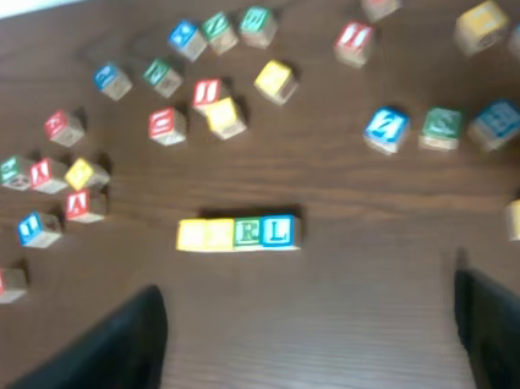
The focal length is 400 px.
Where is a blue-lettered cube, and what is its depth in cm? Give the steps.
Pixel: (501, 121)
Endpoints: (478, 144), (515, 107)
Apparent span = √((515 - 478)² + (144 - 107)²) = 52 px
Real span ≈ 4.6 cm
Distance = focal length × real span / apparent span = 400 × 4.6 / 52 = 35.4 cm
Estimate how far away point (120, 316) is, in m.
0.08
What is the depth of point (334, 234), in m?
0.39
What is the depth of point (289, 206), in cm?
41.2
